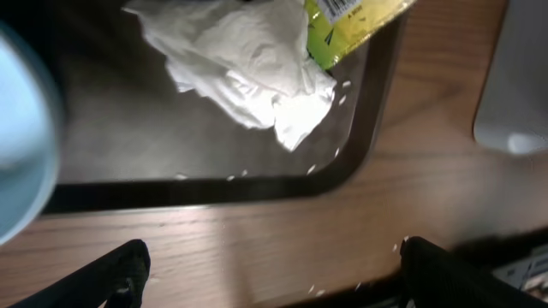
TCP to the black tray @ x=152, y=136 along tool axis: 81 mm
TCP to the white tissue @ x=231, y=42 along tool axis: 80 mm
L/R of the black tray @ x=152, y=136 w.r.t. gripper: Left
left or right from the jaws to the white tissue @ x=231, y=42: Left
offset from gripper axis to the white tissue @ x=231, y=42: Left by 22 mm, then up by 62 mm
